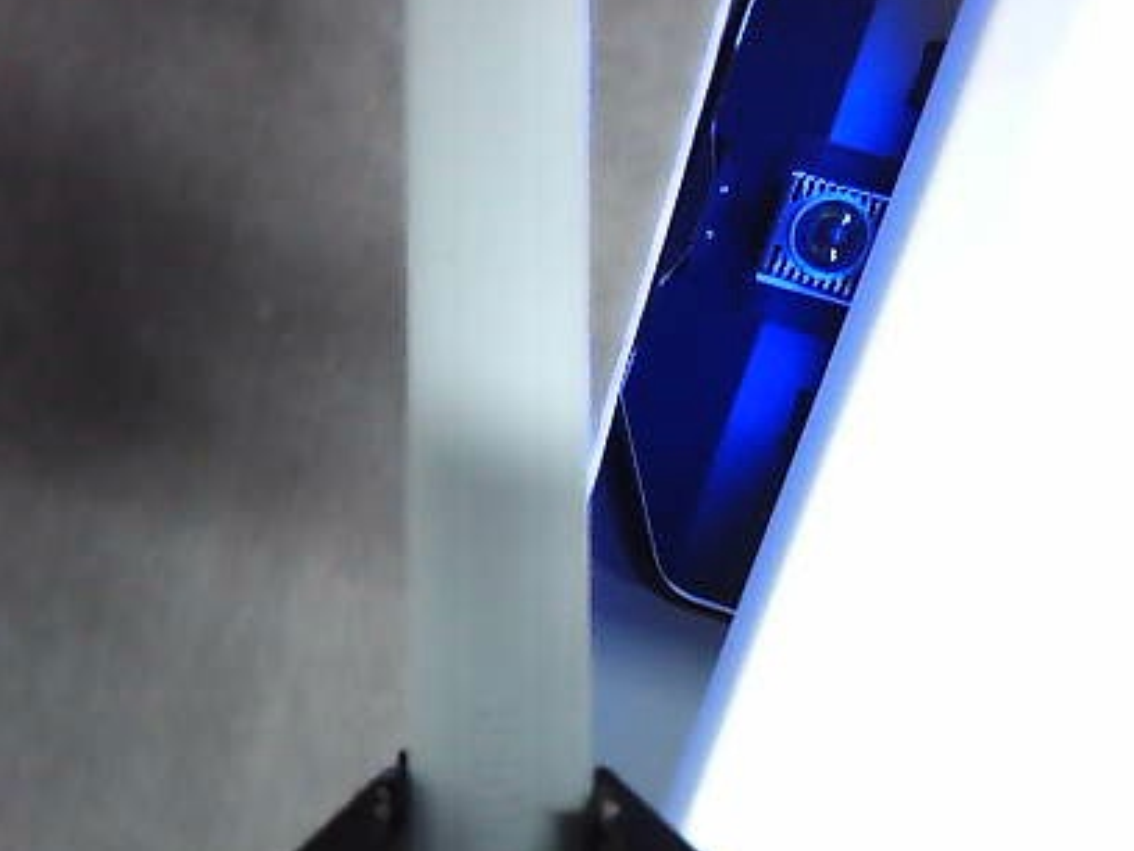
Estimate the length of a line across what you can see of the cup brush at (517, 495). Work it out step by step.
Actual size: about 1.7 cm
Opposite edges: (407, 495), (585, 495)
Size in the image = 585 - 407 = 178 px
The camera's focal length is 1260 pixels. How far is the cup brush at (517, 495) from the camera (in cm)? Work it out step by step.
Distance from the camera = focal length * actual size / size in the image = 1260 * 1.7 / 178 = 12.0 cm
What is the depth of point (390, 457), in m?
0.246
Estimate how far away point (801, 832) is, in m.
0.255
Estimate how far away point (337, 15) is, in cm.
22.9
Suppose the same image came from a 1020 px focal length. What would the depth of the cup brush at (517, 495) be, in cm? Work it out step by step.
Distance from the camera = focal length * actual size / size in the image = 1020 * 1.7 / 178 = 9.7 cm
